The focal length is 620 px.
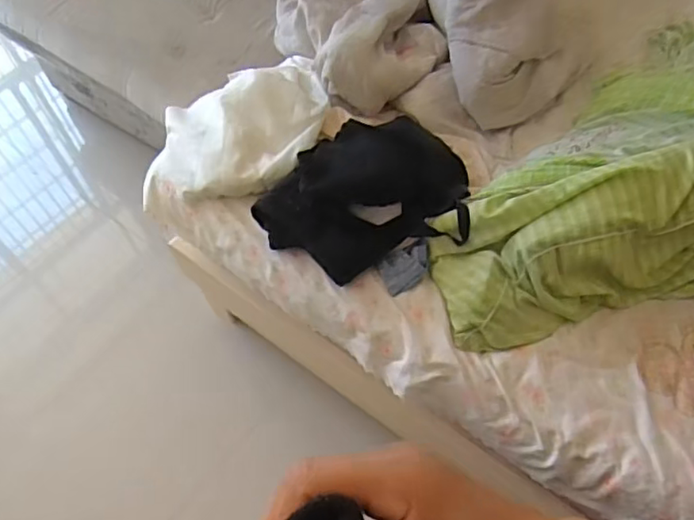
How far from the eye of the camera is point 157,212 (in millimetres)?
1080

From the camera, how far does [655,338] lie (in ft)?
2.80

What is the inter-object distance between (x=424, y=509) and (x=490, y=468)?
2.762 feet

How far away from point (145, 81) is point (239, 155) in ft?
2.01

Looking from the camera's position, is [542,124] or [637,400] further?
[542,124]

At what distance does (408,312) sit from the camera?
90.7 cm

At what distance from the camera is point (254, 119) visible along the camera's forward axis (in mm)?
1070

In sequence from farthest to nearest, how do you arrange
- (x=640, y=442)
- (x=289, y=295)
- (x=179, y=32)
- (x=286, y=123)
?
(x=179, y=32), (x=286, y=123), (x=289, y=295), (x=640, y=442)

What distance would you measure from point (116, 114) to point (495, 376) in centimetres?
140.9

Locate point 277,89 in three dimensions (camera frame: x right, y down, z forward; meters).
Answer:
(-0.124, -0.306, 1.110)

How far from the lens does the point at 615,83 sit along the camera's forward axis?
1.10 meters

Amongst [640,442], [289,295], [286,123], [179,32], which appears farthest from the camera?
[179,32]

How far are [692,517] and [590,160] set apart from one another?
1.564 feet

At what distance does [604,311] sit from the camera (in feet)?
2.88

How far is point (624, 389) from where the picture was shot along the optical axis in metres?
0.81

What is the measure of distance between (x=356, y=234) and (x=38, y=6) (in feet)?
4.47

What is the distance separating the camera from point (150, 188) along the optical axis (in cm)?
109.1

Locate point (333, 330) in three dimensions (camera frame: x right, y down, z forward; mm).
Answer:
(-21, 109, 951)

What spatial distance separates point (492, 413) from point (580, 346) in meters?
0.15

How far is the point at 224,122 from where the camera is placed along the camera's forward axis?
1056 mm

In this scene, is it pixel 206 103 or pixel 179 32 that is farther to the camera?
pixel 179 32

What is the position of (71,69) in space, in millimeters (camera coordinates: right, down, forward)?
(-709, -491, 1597)

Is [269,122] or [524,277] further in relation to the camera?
[269,122]
